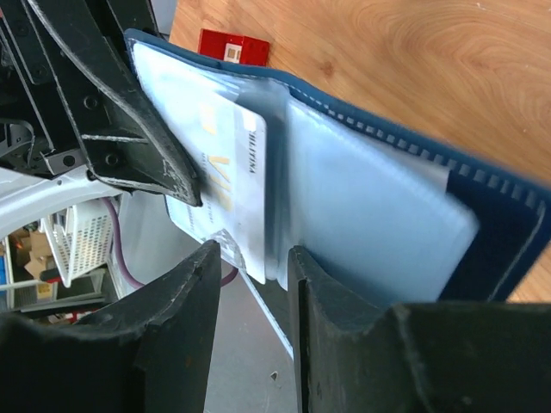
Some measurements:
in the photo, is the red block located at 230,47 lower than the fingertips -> no
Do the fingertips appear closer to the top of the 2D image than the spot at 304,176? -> no
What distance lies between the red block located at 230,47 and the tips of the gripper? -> 12.3 inches
